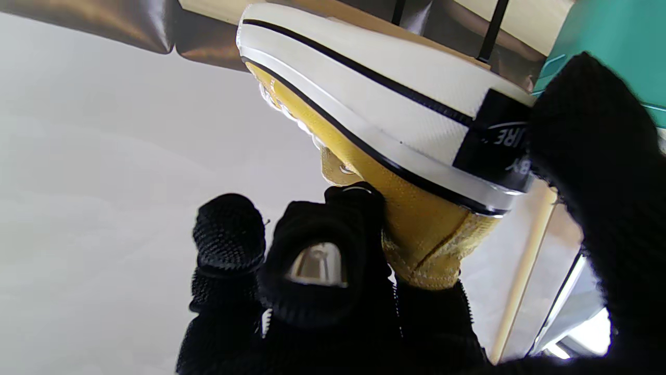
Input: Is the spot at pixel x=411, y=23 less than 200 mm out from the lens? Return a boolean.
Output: false
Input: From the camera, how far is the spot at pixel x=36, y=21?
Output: Close to 281 mm.
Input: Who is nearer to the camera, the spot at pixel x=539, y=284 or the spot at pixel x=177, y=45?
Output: The spot at pixel x=177, y=45 is closer to the camera.
